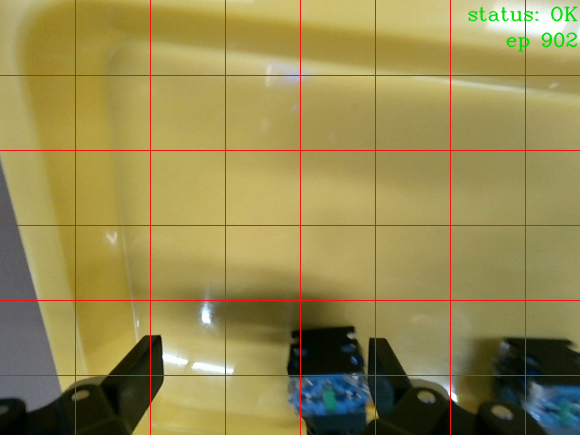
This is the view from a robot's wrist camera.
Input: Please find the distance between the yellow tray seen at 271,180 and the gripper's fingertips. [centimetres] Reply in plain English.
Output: The yellow tray seen at 271,180 lies roughly 7.8 centimetres from the fingertips.
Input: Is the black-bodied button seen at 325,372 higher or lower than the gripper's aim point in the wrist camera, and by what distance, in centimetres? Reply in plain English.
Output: From the hand camera's perspective, the black-bodied button seen at 325,372 is offset from the gripper centerline by 0.6 centimetres down.
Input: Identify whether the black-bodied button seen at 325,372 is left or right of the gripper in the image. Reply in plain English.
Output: To reach the black-bodied button seen at 325,372, the hand has to go right.
